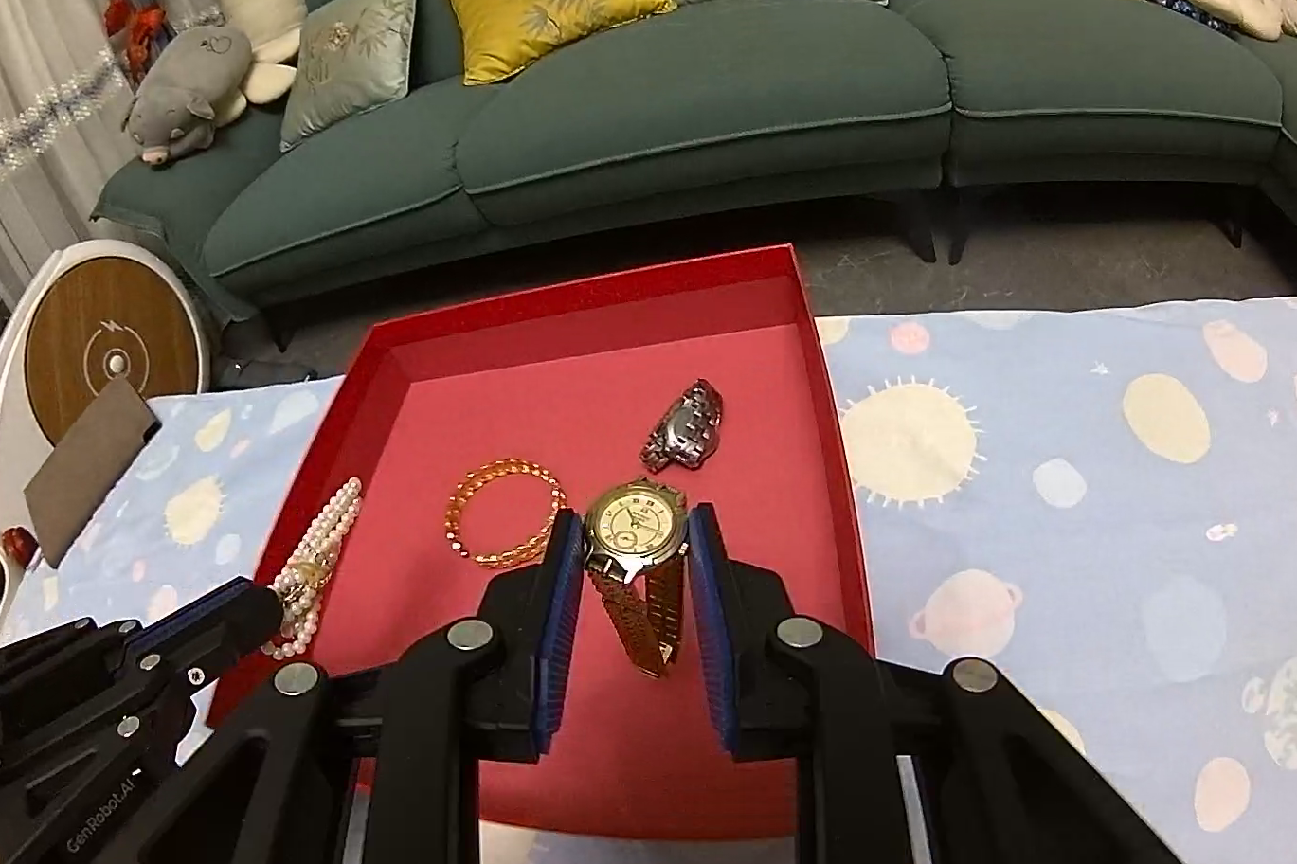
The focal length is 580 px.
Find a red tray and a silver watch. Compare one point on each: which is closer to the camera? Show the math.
Red tray: at (561, 378), depth ≈ 31.4 cm
Silver watch: at (687, 434), depth ≈ 25.0 cm
Depths: 25.0 < 31.4
Closer to the camera: silver watch
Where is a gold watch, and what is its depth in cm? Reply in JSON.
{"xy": [634, 524], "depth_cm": 12.2}
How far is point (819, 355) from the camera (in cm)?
20.9
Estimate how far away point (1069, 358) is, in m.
0.222
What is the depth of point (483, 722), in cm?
6.5
